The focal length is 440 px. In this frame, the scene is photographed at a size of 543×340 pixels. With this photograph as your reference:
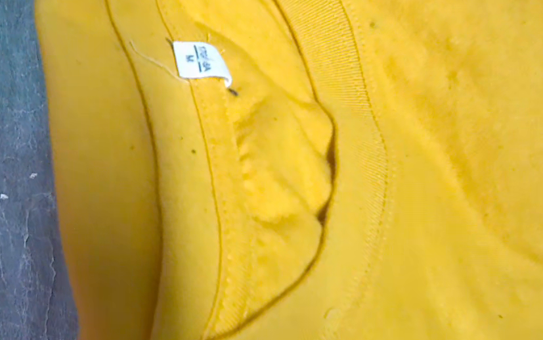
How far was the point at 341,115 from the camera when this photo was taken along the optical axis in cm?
17.5

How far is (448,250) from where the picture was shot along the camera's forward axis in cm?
17.8

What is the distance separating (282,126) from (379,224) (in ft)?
0.158

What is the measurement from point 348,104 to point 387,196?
35 mm

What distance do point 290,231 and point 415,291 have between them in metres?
0.053

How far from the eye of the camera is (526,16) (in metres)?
0.170

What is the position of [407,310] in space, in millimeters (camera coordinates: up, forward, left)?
(-47, 174, -46)

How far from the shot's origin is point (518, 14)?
0.560 ft

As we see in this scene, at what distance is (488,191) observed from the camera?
0.583 ft

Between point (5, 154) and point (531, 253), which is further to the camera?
point (5, 154)

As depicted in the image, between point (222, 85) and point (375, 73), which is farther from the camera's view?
point (375, 73)

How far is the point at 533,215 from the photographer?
177 millimetres

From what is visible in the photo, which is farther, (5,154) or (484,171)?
(5,154)

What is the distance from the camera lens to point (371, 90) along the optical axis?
17.7 centimetres

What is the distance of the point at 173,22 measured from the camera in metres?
0.140

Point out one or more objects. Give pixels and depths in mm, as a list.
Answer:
- mustard yellow t-shirt [498, 124]: 175 mm

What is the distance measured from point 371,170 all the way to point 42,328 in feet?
0.741

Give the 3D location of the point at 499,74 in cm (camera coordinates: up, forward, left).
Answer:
(3.0, 17.3, -7.5)
